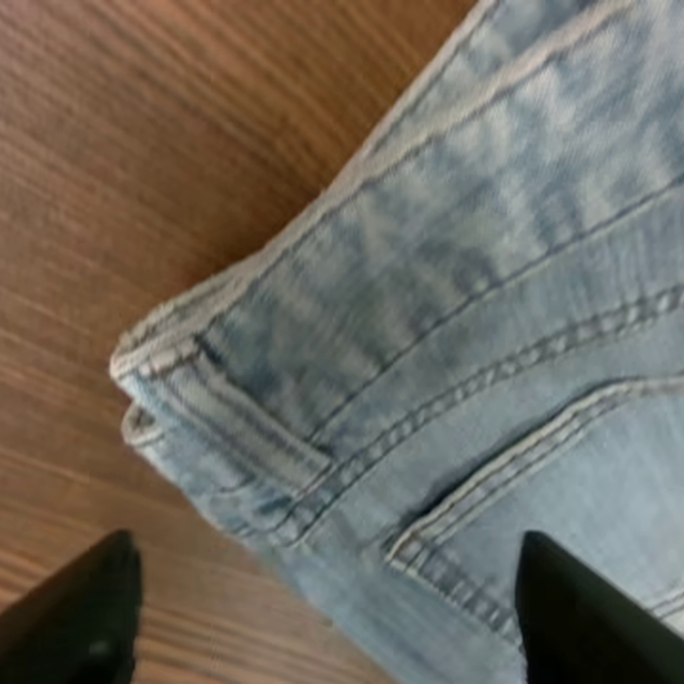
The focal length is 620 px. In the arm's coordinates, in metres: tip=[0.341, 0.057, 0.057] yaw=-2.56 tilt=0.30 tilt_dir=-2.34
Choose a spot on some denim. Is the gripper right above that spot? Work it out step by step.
Denim: at (580, 331)
Where the gripper would land: (282, 452)
Offset right in the picture ≈ 0.069 m
Offset up in the picture ≈ 0.018 m
Picture right, in the arm's axes = (cos(yaw), sin(yaw)) = (cos(-2.56), sin(-2.56)) = (-0.836, -0.549)
Picture up, in the arm's axes = (-sin(yaw), cos(yaw)) = (0.549, -0.836)
Move = offset right × picture right + offset up × picture up = 0.069 × (-0.836, -0.549) + 0.018 × (0.549, -0.836) = (-0.048, -0.053) m
Goal = tip + move = (0.341, 0.057) + (-0.048, -0.053) = (0.293, 0.004) m
Length of the move = √((-0.048)² + (-0.053)²) = 0.072 m
Lined up (within 0.02 m)? 0.072 ≥ 0.02, so no
